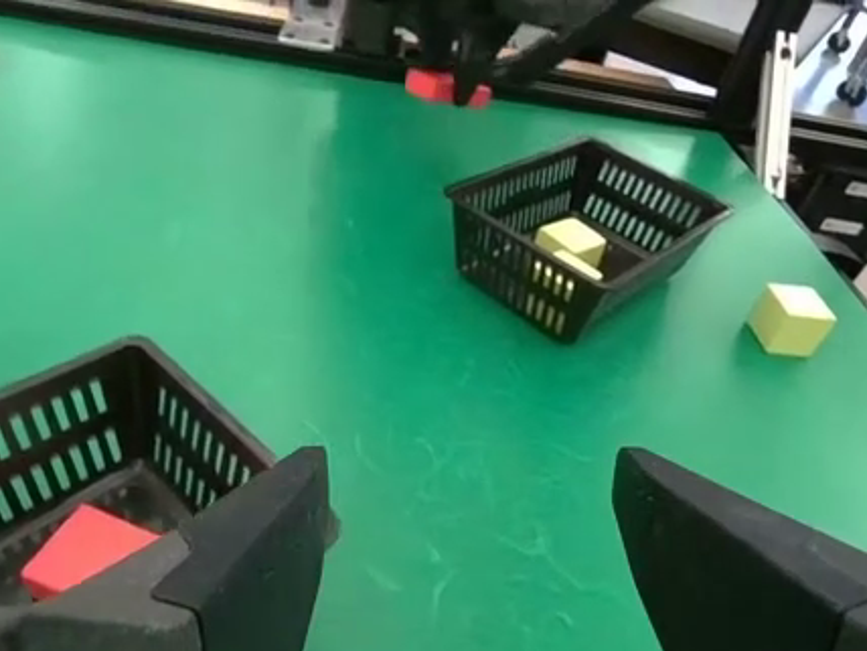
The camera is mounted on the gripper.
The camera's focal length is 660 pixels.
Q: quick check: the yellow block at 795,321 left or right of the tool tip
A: right
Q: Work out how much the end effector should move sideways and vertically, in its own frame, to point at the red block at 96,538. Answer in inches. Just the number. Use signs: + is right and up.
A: (-4.6, -2.8)
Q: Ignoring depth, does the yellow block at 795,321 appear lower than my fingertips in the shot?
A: no
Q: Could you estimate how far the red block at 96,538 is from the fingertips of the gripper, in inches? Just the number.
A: 6.5
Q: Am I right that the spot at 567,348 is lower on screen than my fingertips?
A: no
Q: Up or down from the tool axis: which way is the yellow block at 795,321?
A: down
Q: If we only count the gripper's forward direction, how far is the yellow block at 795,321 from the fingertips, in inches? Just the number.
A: 10.5
